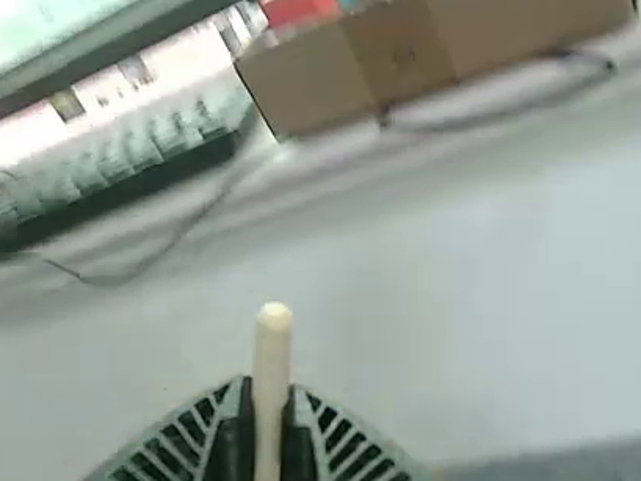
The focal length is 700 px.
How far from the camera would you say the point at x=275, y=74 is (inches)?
The point at x=275, y=74 appears at a camera distance of 13.8 inches.
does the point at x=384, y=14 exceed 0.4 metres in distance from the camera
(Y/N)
N.
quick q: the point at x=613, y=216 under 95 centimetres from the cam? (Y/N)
Y.
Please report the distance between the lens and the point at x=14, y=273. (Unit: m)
Relative to the camera, the point at x=14, y=273 sits at a depth of 0.452 metres.
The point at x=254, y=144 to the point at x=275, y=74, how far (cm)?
The point at x=275, y=74 lies at a distance from the point at x=254, y=144 of about 5.5 centimetres.
